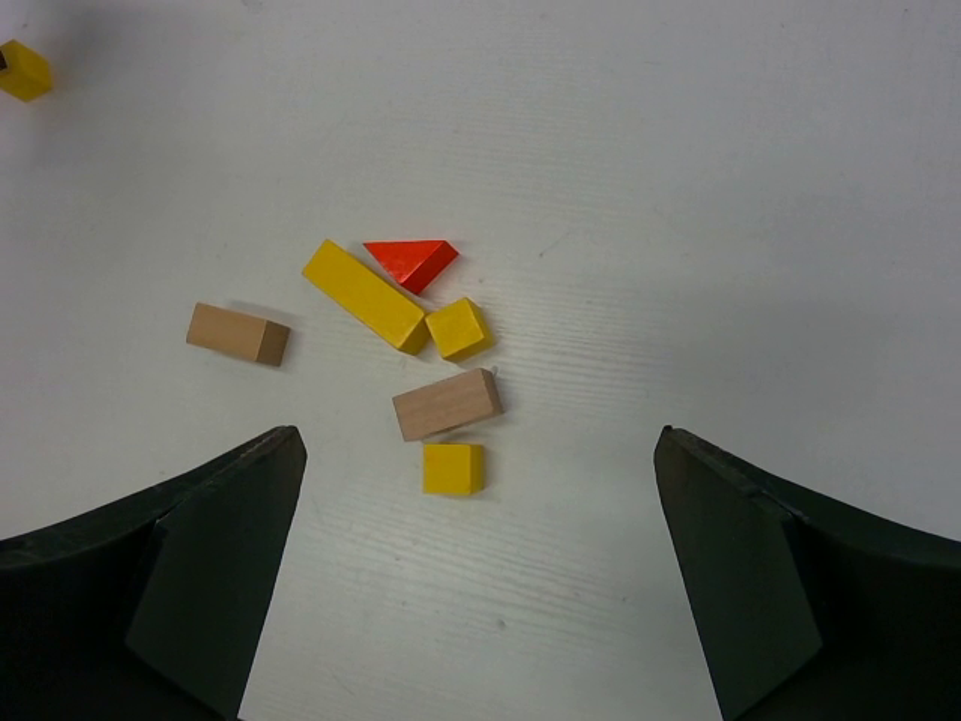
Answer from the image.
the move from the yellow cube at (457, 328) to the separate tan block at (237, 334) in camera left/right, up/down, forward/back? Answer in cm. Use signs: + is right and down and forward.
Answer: [-12.5, 0.2, 3.2]
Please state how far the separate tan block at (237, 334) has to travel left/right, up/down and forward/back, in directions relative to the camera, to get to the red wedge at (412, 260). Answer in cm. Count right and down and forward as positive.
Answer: [10.1, -3.8, -2.3]
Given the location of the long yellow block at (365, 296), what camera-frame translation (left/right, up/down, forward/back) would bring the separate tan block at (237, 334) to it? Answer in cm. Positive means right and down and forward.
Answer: [7.6, -1.9, -1.7]
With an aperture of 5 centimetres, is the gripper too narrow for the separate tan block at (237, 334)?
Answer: No.
